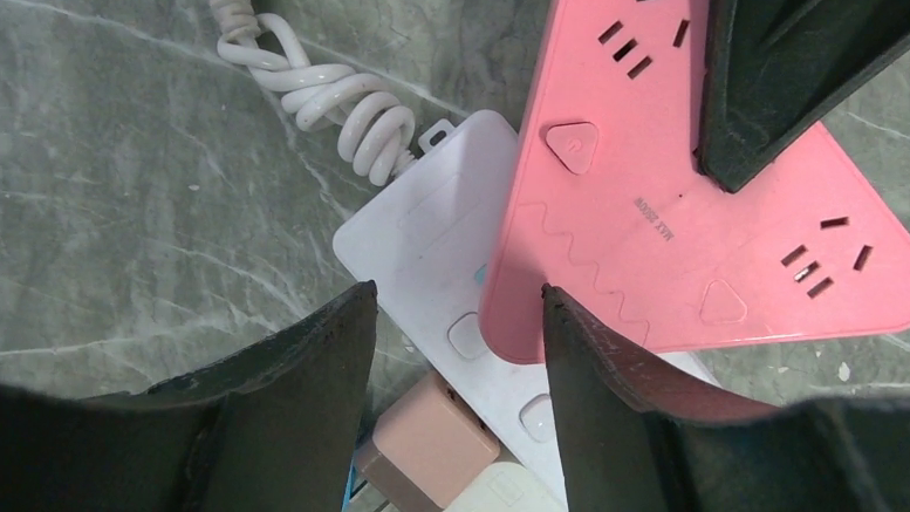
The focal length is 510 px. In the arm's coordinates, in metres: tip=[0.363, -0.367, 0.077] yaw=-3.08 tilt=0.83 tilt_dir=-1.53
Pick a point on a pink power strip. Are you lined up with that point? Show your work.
Pink power strip: at (676, 173)
Spot straight below the gripper: (459, 276)
Offset right in the picture ≈ 0.063 m
Offset up in the picture ≈ 0.036 m
Picture right, in the arm's axes = (cos(yaw), sin(yaw)) = (cos(-3.08), sin(-3.08)) = (-0.998, -0.062)
Picture up, in the arm's axes = (-sin(yaw), cos(yaw)) = (0.062, -0.998)
Move = offset right × picture right + offset up × picture up = 0.063 × (-0.998, -0.062) + 0.036 × (0.062, -0.998) = (-0.061, -0.040) m
Target = tip + move = (0.363, -0.367) + (-0.061, -0.040) = (0.302, -0.407) m
Length of the move = √((-0.061)² + (-0.040)²) = 0.073 m
Lined up (within 0.02 m)? 0.073 ≥ 0.02, so no
